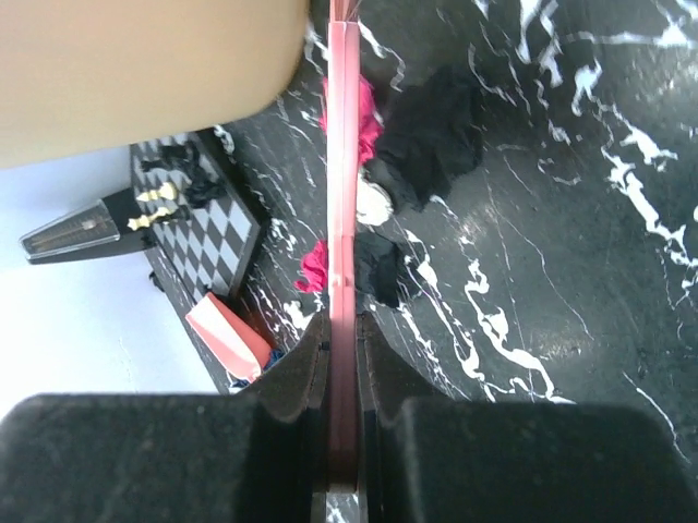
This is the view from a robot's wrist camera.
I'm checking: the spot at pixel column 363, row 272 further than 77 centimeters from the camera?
no
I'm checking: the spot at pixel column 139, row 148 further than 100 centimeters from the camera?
no
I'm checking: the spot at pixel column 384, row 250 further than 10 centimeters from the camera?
yes
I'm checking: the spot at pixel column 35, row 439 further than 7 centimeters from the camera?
no
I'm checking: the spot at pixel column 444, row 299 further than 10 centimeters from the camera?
yes
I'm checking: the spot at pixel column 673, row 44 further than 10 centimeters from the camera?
yes
